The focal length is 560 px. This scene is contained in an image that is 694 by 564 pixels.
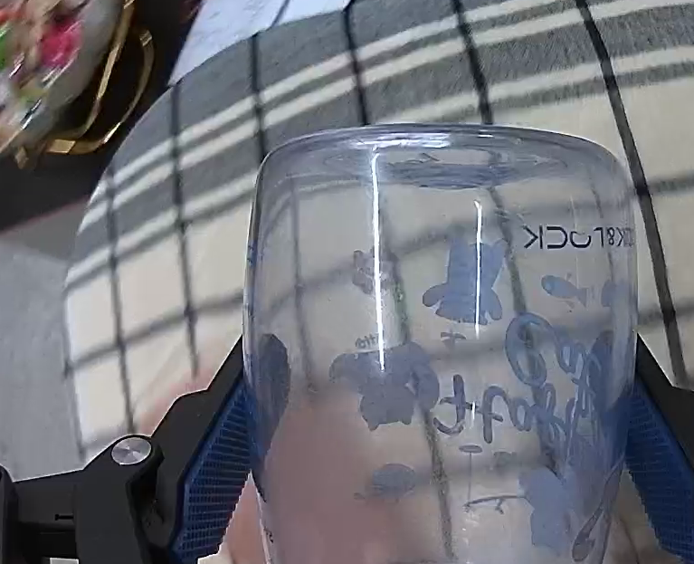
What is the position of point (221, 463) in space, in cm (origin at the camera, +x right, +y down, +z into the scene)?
(-2.2, 3.2, 9.1)

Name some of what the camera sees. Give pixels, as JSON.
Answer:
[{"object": "clear plastic cup", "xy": [443, 387]}]

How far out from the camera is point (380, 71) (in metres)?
0.274

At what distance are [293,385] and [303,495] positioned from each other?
1.9cm

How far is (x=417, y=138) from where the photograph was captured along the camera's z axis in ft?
0.271

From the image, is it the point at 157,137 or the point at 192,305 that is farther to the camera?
the point at 157,137

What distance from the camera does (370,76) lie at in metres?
0.277

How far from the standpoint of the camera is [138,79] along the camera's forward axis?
48.5 centimetres

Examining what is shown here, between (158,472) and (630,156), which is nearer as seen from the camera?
(158,472)

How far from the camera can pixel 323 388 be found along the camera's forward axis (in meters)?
0.087

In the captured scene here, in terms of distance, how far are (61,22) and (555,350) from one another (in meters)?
0.527

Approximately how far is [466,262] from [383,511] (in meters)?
0.041

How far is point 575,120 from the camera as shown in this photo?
0.748ft

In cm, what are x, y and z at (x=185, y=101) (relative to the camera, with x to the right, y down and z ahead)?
(-10.6, -11.0, 33.3)

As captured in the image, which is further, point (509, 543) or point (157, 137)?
point (157, 137)

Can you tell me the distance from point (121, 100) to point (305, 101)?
0.926ft

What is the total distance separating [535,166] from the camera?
0.081m

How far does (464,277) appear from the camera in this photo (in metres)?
0.080
